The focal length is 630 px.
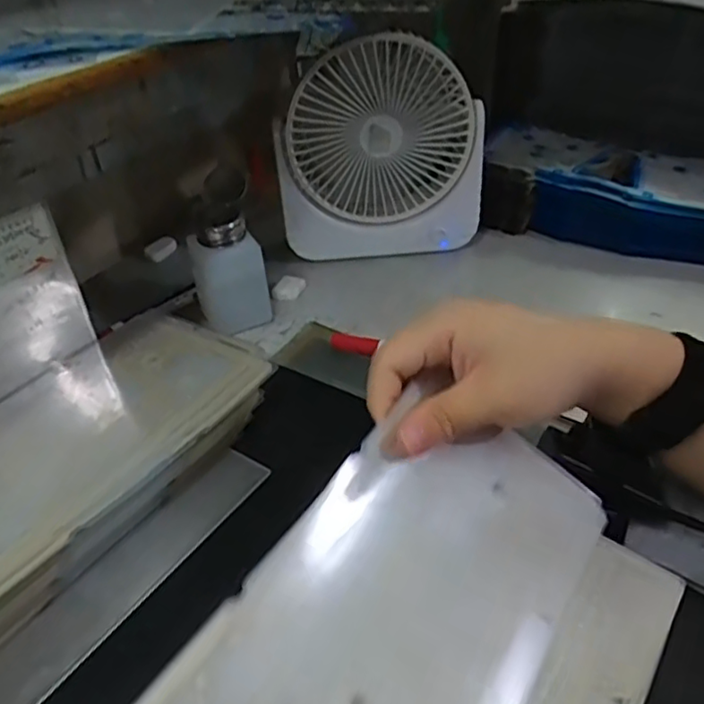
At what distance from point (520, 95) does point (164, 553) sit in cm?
68.9

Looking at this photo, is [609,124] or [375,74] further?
[609,124]

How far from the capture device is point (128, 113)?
12.66 inches

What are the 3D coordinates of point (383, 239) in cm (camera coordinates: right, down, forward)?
(3.1, -11.1, 61.6)

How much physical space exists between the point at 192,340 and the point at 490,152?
1.422ft

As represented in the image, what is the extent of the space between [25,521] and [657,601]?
33.3 centimetres

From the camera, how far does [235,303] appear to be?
534 mm

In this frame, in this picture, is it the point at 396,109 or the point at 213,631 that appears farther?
the point at 396,109

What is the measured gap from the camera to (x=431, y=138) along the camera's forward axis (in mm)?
580

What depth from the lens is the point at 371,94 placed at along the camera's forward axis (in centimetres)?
53.5

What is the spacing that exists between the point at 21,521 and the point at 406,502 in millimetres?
212

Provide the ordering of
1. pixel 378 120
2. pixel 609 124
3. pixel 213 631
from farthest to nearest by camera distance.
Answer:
pixel 609 124 > pixel 378 120 > pixel 213 631

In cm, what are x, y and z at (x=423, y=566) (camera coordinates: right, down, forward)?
(3.3, 9.9, 29.0)

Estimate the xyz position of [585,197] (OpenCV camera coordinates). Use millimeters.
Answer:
(233, -155, 625)

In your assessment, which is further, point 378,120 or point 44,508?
point 378,120

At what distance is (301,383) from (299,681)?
0.270 m

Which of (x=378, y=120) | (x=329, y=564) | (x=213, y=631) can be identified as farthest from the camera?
(x=378, y=120)

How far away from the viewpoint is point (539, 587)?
0.303 meters

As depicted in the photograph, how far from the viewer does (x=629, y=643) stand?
291mm

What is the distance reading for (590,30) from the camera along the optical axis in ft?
2.240

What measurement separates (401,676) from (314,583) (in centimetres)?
5.2

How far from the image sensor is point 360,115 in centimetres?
54.7

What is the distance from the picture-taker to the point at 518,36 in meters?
0.723
